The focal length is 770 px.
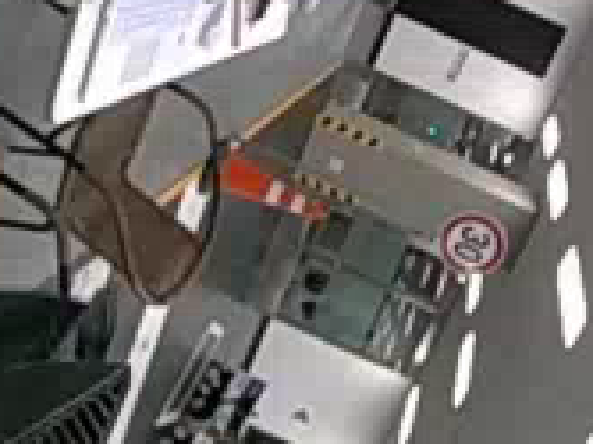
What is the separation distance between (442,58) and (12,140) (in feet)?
23.894

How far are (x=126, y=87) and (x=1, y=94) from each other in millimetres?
1207

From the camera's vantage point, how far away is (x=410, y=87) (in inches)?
366.45

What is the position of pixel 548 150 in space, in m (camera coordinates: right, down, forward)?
(2.785, -0.776, 8.178)

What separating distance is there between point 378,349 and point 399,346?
31.4 cm

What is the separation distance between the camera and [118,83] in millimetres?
1301

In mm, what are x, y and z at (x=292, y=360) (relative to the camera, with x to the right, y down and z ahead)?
(1, 1905, 11091)

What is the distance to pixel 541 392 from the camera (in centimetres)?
519.0

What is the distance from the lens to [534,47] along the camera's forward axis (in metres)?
8.792

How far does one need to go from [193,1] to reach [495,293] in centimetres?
711.0

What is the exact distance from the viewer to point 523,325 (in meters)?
6.307

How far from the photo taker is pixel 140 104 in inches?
88.69

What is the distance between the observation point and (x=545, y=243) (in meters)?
6.649

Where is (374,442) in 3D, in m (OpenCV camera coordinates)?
(1.115, 3.009, 10.876)

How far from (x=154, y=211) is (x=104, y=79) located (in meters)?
1.183

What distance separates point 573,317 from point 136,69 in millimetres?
4399

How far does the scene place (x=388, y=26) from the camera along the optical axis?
30.031 ft

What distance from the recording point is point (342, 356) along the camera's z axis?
1106.3 centimetres
